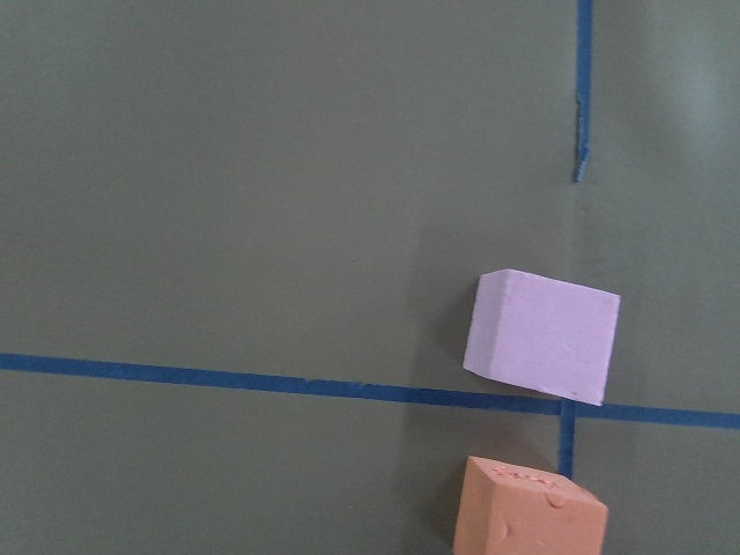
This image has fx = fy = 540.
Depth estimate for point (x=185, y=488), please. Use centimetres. 31.9
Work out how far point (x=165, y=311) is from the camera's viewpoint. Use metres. 0.322
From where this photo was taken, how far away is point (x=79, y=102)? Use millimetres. 322
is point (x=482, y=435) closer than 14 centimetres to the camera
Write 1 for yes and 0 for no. 0
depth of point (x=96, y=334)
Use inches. 12.5
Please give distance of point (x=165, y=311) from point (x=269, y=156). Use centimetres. 11.3
